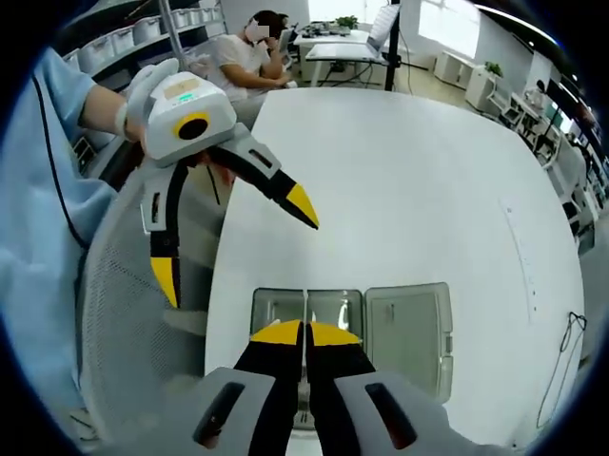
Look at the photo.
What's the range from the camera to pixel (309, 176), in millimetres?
About 334 millimetres.
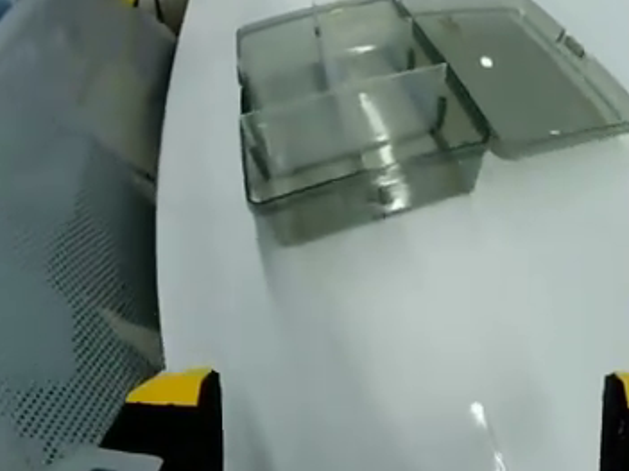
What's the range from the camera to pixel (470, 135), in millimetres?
About 175 millimetres.
